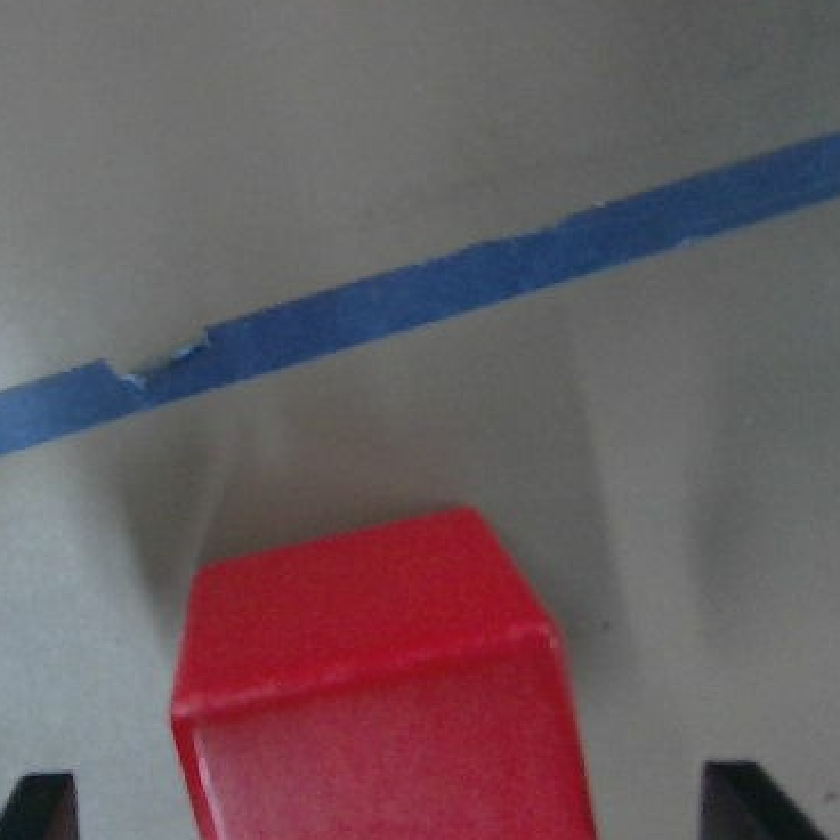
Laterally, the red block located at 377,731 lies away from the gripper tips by 0.3 cm to the left.
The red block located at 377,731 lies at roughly 12.8 cm from the camera.
